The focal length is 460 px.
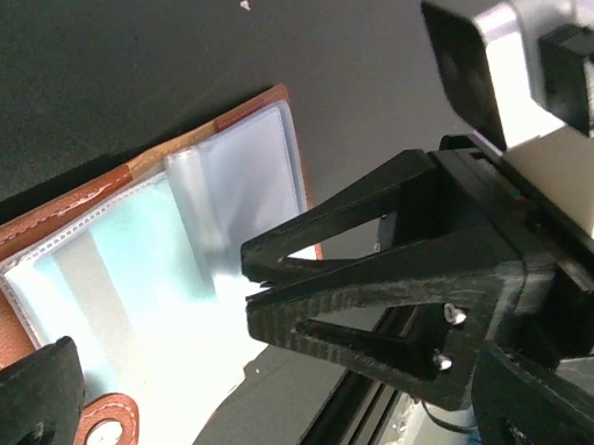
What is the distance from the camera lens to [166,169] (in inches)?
5.86

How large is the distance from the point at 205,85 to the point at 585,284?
5.42 inches

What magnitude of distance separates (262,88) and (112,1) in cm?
8.0

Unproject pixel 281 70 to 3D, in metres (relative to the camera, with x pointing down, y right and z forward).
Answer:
(-0.072, -0.007, 0.213)

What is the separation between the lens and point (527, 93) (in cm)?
11.9

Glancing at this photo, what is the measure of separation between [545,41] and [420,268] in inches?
2.56

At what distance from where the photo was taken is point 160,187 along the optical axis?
14.4 centimetres

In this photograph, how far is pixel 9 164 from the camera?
0.361ft

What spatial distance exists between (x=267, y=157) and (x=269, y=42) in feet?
0.177

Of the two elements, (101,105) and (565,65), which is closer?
(565,65)

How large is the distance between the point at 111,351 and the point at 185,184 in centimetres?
5.8

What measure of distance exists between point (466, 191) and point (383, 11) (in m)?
0.216

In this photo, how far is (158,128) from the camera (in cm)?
15.1

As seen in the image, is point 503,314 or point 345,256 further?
point 345,256

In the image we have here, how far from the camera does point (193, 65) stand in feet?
0.533

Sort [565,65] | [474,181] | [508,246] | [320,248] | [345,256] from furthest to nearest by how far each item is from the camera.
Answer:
[345,256] > [320,248] > [474,181] > [508,246] > [565,65]

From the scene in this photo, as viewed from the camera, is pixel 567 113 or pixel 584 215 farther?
pixel 584 215

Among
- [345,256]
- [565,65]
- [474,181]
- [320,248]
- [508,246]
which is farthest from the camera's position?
[345,256]

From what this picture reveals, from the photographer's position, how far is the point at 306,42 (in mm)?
230

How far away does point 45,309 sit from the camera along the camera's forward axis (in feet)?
0.361

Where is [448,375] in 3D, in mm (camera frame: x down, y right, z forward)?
(48, 48, 147)

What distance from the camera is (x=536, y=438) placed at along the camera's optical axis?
0.076 m

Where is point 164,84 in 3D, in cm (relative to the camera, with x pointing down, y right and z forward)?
(-4.7, -4.5, 15.2)
